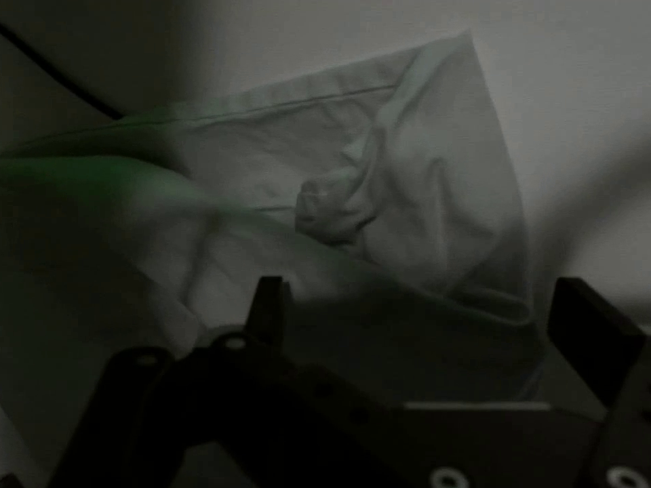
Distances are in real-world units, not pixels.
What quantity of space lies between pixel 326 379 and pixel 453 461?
1.15 inches

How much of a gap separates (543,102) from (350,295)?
0.303 ft

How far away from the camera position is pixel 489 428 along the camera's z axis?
91 millimetres

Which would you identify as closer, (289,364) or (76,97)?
(289,364)

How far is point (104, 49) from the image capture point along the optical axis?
231 mm

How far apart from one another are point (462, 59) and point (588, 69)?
0.128 ft

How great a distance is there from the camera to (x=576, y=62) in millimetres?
161

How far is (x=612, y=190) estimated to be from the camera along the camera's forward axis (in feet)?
0.56

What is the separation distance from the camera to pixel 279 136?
20.8 centimetres

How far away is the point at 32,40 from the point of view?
24.6 cm

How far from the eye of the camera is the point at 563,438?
0.09 m

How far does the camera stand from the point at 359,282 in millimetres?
175

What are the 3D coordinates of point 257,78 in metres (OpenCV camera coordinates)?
(-0.028, -0.069, 0.207)

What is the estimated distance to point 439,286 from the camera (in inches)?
6.80

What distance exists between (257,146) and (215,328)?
80 millimetres

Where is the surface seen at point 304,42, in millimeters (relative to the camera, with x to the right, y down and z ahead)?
(-8, -78, 193)

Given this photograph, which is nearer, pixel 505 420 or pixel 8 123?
pixel 505 420

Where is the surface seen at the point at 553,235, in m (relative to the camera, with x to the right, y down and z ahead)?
(0.084, -0.003, 0.185)

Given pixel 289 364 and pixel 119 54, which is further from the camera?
pixel 119 54

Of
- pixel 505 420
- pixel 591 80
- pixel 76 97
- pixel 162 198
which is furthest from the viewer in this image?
pixel 76 97

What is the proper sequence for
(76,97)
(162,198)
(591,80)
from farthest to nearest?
(76,97)
(162,198)
(591,80)

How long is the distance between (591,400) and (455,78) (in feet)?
0.46
